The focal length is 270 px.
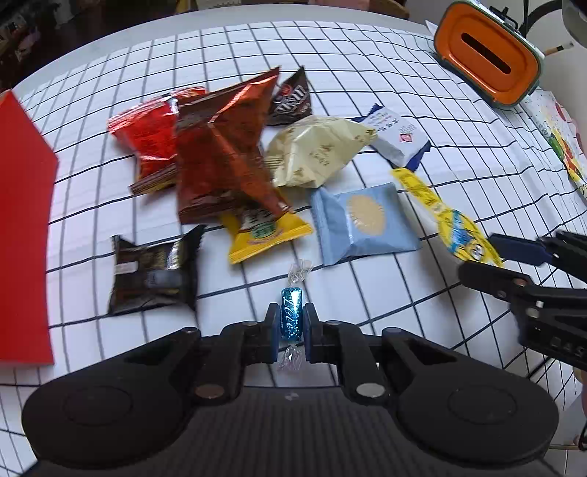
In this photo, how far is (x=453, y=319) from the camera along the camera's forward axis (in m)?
0.189

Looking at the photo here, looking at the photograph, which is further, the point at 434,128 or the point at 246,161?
the point at 434,128

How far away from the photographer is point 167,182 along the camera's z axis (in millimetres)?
189

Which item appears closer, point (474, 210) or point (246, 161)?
point (246, 161)

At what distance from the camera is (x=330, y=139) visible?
0.176 metres

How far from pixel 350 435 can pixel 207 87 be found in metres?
0.315

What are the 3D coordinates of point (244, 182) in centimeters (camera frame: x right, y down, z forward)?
(-2.6, -3.6, 15.1)

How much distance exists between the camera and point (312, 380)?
0.536ft

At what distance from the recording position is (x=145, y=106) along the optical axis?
7.90 inches

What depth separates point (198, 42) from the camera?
29.8cm

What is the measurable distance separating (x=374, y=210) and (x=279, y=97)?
125mm

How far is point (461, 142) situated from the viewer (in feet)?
0.903

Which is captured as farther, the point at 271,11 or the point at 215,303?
the point at 271,11

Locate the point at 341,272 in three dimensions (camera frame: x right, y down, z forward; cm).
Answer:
(3.7, 1.9, 19.4)

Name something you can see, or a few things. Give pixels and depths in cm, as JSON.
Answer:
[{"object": "dark brown packet", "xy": [154, 275], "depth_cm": 15.1}, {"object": "light-blue packet", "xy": [363, 223], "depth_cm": 19.0}, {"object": "cream bag", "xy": [316, 150], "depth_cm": 17.6}, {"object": "blue foil-wrapped candy", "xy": [291, 312], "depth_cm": 14.0}, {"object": "yellow packet", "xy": [264, 234], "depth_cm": 17.8}, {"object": "red-brown foil bag", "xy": [220, 154], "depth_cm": 14.3}]

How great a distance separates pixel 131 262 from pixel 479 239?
9.57 inches

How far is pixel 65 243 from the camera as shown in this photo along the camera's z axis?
17.4 cm

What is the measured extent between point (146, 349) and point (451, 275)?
8.77 inches
